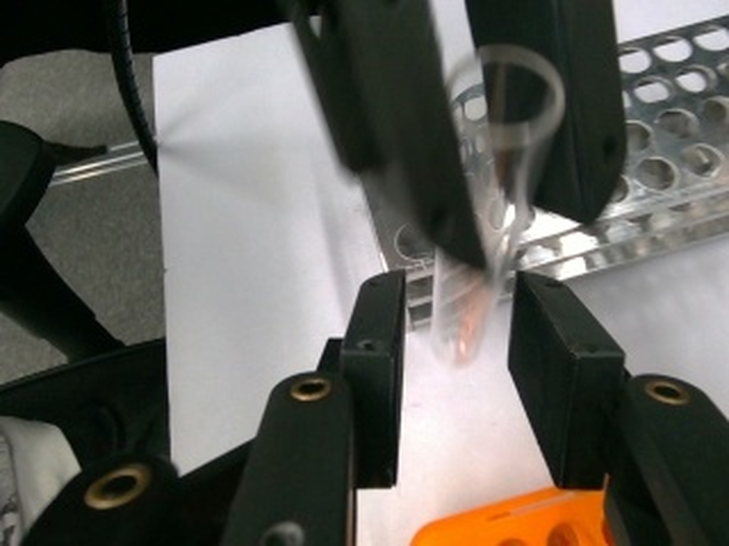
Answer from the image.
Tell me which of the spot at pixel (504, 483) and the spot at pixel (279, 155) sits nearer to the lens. Pretty sure it's the spot at pixel (504, 483).
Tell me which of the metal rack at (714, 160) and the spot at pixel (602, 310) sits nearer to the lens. Pretty sure it's the metal rack at (714, 160).
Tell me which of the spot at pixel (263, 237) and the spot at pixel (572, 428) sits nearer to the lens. Pretty sure it's the spot at pixel (572, 428).
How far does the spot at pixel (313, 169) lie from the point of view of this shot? 34.5 centimetres or so.
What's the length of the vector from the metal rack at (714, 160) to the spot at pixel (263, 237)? About 25.6 centimetres.
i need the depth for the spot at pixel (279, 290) 30.9 centimetres or so.
